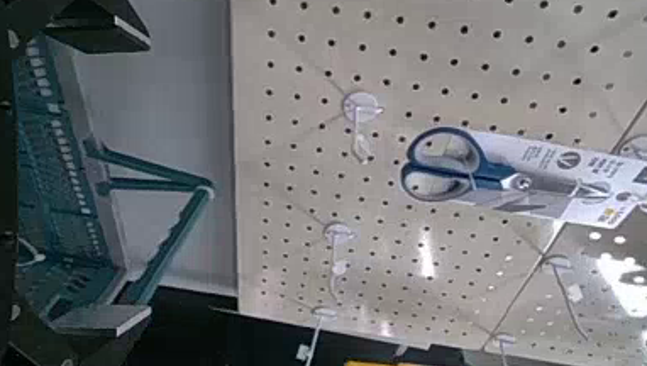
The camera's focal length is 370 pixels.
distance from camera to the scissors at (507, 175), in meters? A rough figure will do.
0.30

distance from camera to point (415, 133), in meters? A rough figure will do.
0.38

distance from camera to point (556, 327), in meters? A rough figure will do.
0.54

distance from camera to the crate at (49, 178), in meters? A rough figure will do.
0.37

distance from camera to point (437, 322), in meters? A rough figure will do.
0.56

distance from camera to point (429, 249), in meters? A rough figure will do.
0.48

